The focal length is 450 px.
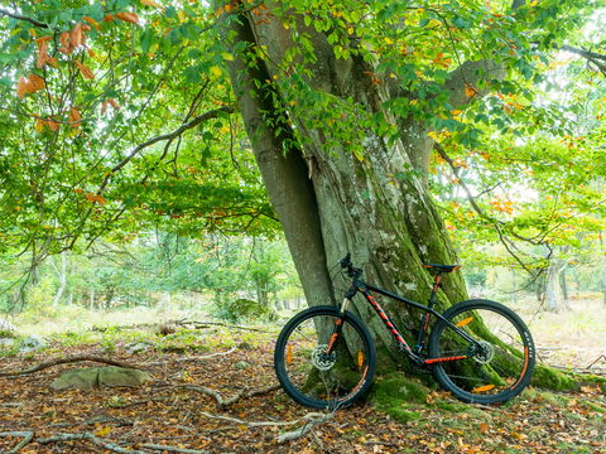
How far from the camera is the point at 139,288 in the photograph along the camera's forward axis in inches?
850

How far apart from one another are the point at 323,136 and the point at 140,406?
9.12ft

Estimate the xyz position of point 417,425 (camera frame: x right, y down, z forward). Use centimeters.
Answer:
(76, 132, 296)

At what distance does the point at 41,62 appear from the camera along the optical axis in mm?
1784

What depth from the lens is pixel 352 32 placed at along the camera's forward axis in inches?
145

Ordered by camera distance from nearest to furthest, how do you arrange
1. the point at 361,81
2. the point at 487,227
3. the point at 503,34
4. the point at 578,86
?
the point at 503,34
the point at 361,81
the point at 487,227
the point at 578,86

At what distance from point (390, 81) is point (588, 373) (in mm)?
3533

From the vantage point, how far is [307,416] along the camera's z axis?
10.4ft

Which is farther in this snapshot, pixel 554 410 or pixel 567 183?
pixel 567 183

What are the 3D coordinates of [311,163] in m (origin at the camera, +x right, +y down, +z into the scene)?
(0.08, -0.58, 4.15)

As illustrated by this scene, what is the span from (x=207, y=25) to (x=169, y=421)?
9.19 feet

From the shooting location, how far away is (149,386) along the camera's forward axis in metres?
4.60

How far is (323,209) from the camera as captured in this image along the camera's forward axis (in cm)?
417

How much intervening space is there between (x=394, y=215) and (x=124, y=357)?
15.6 ft

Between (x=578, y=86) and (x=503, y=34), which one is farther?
(x=578, y=86)

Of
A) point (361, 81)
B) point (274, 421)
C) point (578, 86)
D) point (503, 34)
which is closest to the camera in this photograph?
point (503, 34)

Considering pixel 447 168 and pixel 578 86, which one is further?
pixel 578 86

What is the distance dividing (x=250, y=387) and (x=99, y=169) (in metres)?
3.54

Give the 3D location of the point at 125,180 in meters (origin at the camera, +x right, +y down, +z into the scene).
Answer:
(-2.61, -0.68, 6.93)

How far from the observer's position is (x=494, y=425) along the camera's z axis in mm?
3006

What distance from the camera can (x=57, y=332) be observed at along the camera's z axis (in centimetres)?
1128

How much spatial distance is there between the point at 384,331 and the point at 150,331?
23.4ft

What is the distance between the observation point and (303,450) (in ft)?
8.97
